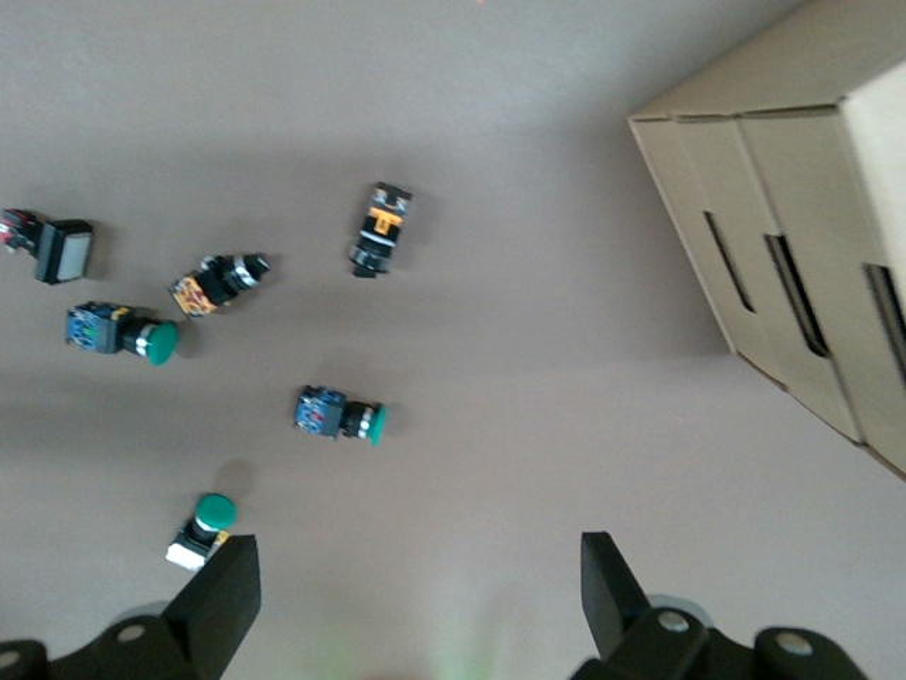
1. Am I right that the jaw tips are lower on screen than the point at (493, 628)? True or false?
false
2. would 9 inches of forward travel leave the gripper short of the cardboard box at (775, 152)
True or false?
false
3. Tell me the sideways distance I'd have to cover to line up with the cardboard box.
right: 6.5 inches
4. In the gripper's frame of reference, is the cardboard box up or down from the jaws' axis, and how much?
up: 5.5 inches
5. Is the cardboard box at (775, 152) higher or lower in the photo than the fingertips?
higher
